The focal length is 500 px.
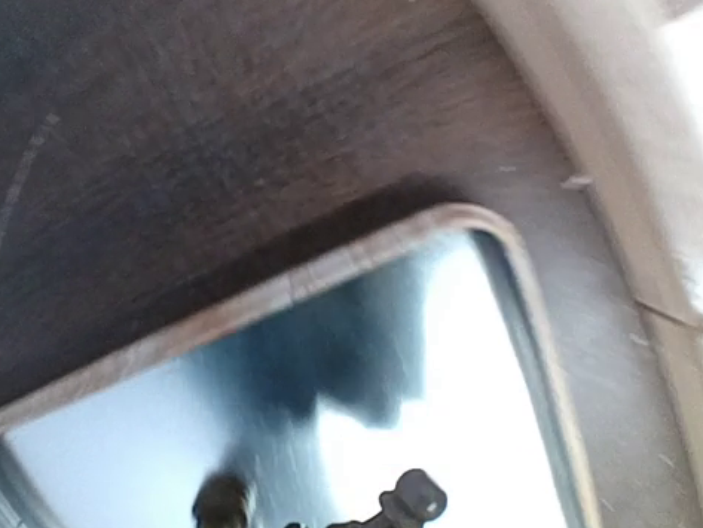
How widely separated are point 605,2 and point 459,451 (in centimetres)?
10.6

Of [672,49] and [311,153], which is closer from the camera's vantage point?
[672,49]

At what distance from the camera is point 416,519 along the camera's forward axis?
8.0 cm

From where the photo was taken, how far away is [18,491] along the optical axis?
0.12 m

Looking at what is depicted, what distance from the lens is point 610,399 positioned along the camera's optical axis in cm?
11.7

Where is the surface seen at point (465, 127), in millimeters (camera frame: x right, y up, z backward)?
(25, 30, -105)

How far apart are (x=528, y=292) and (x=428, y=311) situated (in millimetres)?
24

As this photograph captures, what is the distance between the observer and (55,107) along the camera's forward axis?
103 millimetres

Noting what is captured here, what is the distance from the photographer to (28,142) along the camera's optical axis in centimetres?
10.4

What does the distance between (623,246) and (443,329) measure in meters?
0.05

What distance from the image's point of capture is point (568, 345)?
11.4 cm

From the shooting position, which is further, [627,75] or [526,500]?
[526,500]

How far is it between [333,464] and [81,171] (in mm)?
95

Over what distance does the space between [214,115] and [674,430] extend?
0.486ft

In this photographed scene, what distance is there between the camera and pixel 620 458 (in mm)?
120

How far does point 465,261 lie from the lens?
4.30 inches

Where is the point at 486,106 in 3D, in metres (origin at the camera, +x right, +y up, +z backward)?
(0.030, 0.035, -0.104)

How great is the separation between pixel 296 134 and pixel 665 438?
5.09 inches

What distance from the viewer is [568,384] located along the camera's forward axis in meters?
0.12

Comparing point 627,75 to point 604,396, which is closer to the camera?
point 627,75

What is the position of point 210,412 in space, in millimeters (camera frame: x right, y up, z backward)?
(-35, -36, -115)
